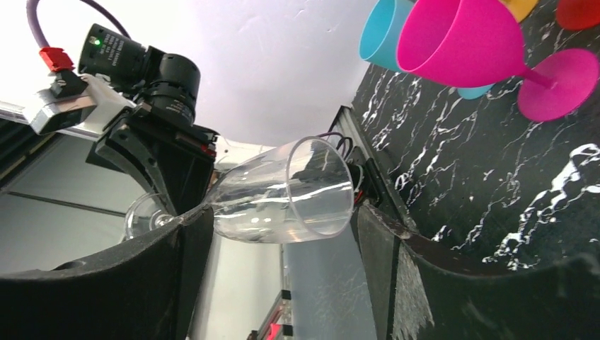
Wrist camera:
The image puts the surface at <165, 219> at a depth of 0.301 metres.
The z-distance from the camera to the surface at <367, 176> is 0.641 metres.
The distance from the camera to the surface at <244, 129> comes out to 0.900 metres.
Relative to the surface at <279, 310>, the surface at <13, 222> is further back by 1.907 metres.
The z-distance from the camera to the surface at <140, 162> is 0.303 metres.
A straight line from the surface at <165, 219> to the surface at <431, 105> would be 0.431 metres long.
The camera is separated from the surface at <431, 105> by 0.501 metres.
